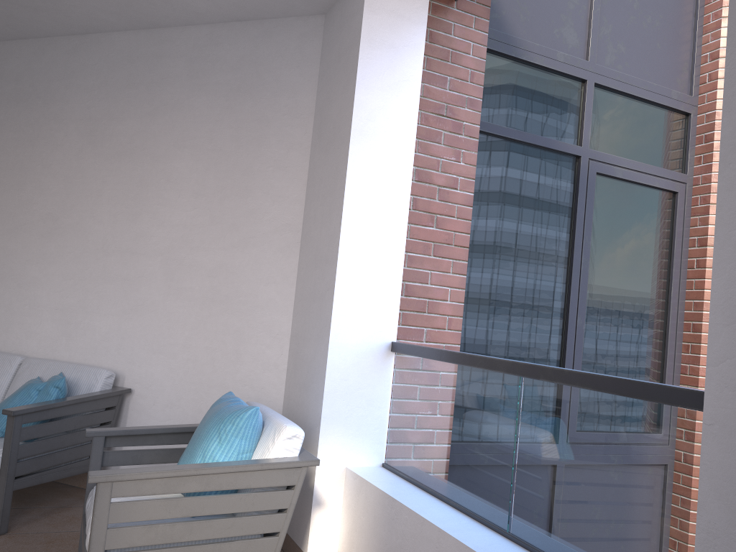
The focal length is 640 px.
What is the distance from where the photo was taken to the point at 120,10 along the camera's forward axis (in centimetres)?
384

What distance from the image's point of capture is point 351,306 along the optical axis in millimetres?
3025

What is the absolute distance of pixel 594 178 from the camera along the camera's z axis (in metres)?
4.05

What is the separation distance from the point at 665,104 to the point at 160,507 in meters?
3.98

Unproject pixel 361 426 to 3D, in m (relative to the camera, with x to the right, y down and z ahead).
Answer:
(-0.03, 0.72, 3.03)

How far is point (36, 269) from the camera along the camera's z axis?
4196 millimetres

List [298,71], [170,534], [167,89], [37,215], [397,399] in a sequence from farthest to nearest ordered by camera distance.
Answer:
[37,215] → [167,89] → [298,71] → [397,399] → [170,534]

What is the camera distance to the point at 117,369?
3.89m

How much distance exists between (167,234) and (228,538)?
6.79 ft

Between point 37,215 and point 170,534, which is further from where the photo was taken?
point 37,215

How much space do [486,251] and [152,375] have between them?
2.11 metres

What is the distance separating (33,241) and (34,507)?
1.72m

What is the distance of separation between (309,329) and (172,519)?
118cm

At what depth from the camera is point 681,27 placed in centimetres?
444

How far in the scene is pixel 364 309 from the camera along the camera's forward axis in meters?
3.05

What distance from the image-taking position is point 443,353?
2.66 metres

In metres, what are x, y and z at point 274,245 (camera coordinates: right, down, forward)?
(-0.53, -0.17, 3.60)

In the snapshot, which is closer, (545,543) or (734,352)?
(734,352)

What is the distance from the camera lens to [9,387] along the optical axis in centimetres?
384

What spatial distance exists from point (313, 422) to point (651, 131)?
3.02 meters

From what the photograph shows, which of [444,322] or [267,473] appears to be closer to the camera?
[267,473]

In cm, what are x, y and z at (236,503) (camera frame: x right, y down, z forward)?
(-47, 82, 229)

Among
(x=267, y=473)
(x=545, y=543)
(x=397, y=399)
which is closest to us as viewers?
(x=545, y=543)
